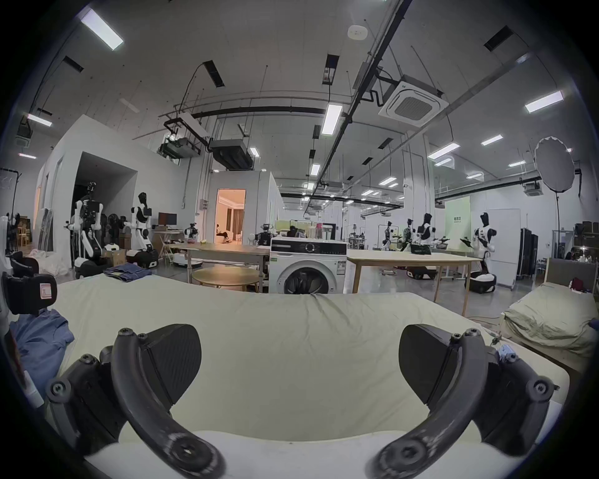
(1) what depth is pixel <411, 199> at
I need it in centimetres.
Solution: 567.6 centimetres
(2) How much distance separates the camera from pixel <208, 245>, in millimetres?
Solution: 1600 millimetres
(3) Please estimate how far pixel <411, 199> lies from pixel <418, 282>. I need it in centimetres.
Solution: 377.8 centimetres
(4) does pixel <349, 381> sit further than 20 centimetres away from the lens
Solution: Yep
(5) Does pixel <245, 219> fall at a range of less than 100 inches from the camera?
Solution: Nope
